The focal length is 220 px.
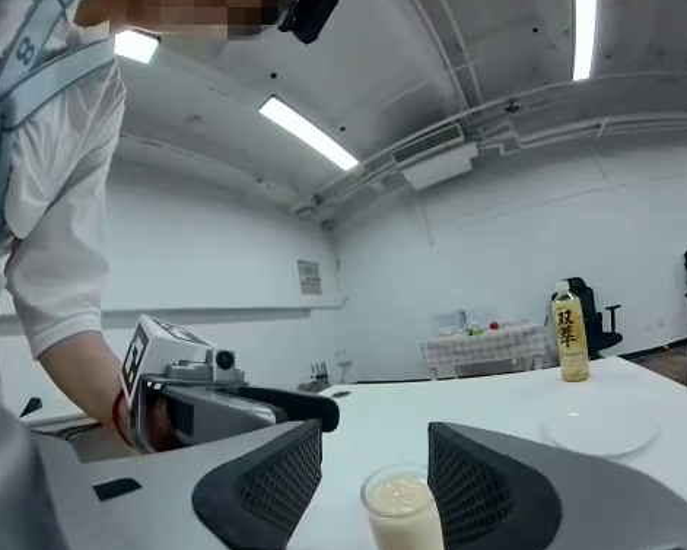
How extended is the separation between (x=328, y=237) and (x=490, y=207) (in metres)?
2.746

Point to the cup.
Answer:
[401, 524]

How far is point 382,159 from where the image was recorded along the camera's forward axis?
296.3cm

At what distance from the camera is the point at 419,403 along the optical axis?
1.393ft

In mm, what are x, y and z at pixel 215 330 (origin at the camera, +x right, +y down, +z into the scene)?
(-1462, 580, 2282)

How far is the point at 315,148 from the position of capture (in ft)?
7.042

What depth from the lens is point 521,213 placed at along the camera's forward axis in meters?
2.290

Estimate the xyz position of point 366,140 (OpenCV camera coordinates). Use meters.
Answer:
(0.275, -1.813, 2.791)

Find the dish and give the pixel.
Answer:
(603,434)

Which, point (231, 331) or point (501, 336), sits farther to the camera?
point (231, 331)

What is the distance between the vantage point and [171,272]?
2032mm

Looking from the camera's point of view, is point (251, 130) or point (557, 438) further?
point (251, 130)

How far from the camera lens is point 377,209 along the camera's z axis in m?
3.698

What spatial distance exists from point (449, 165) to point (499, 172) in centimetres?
74.6

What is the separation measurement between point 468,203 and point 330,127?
80.88 inches

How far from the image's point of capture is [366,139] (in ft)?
9.096

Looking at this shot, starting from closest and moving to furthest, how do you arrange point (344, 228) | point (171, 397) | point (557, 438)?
point (171, 397) < point (557, 438) < point (344, 228)

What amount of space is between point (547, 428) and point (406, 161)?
2.932 m

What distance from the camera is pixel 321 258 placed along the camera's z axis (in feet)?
12.631
